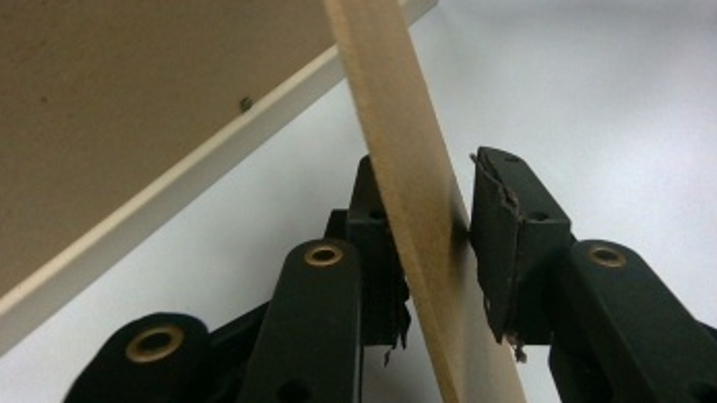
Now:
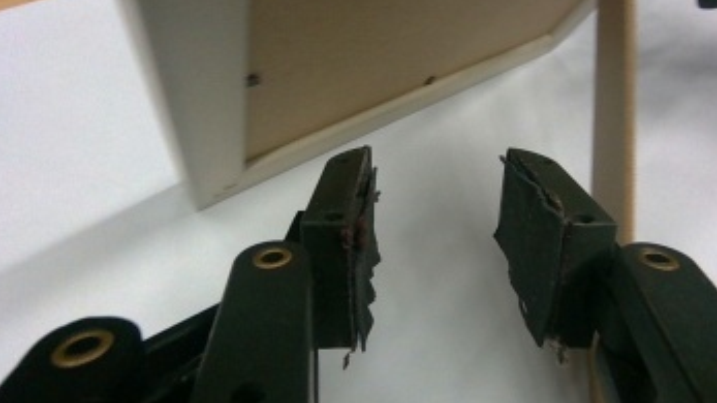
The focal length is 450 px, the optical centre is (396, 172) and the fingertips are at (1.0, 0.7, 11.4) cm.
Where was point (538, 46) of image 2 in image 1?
[407, 6]
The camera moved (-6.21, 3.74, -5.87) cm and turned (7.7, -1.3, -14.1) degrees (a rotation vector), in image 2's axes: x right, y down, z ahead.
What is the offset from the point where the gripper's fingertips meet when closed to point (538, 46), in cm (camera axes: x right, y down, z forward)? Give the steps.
In image 1: (407, 6)
Lens distortion: small
Corrected for the turn = (407, 6) rotated by (-7.7, 1.3, 14.1) degrees = (448, 80)
Parallax in x = 448 − 538 = -90 px
Pixels from centre = 448 − 396 = 52 px
Depth = (focal length × move right − pixels from centre × move ahead) / parallax = (450 × (-6.21) − 52 × (-5.87)) / (-90) = (-2794.5 − (-305.24)) / (-90) = -2489.26 / (-90) = 27.7 cm
Right of the camera = (x − centre x) × depth / focal length = (538 − 396) × 27.7 / 450 = 8.7 cm
Down from the camera = (y − centre y) × depth / focal length = (46 − 172) × 27.7 / 450 = -7.8 cm
From the fingertips = (right, down, depth) − fingertips = (8.7, -7.8, 27.7) − (1.0, 0.7, 11.4) = (7.7, -8.5, 16.3) cm
Would the fingertips close on that exact spot? no
